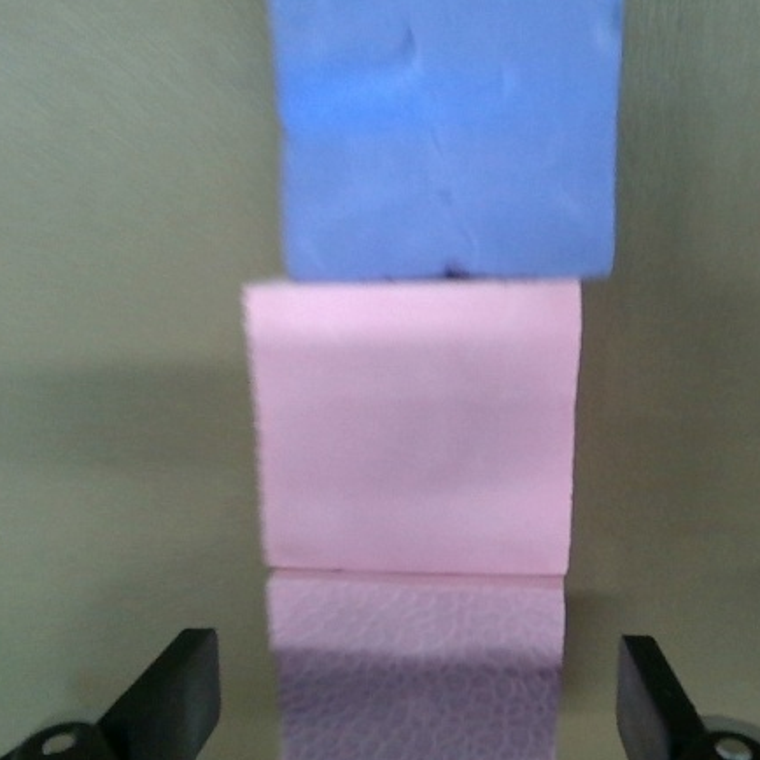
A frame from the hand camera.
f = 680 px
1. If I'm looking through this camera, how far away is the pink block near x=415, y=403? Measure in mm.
134 mm.
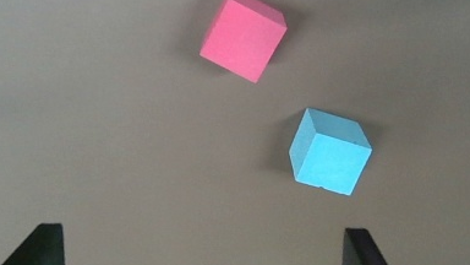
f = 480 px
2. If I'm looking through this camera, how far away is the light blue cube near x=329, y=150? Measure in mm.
479 mm.
